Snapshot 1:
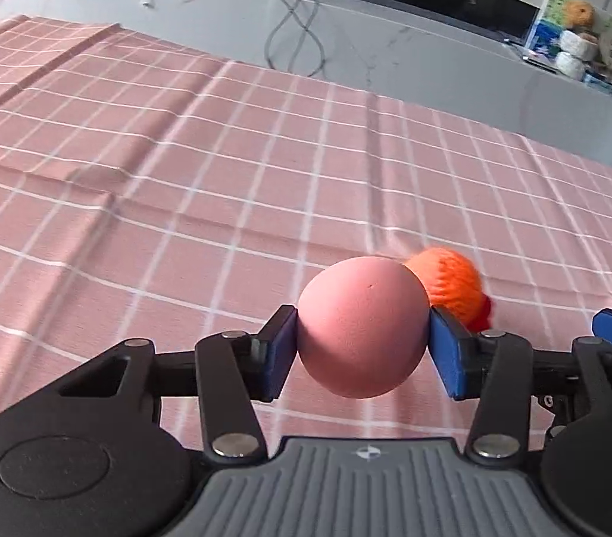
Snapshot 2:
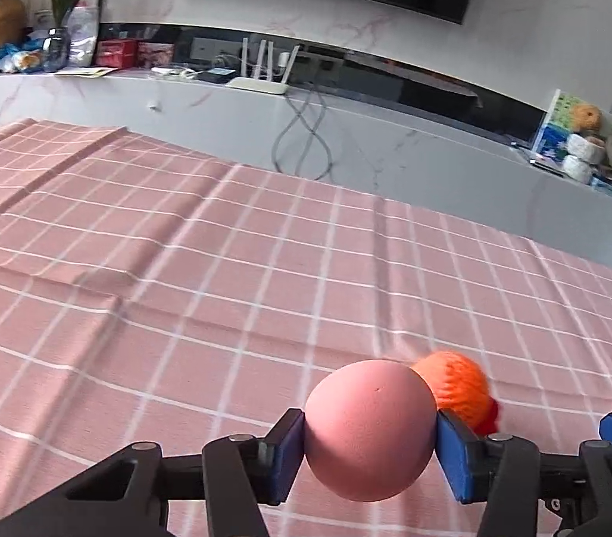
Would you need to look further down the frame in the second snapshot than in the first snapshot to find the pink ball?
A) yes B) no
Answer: A) yes
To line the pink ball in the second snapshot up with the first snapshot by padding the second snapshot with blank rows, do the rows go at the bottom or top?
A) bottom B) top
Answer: A) bottom
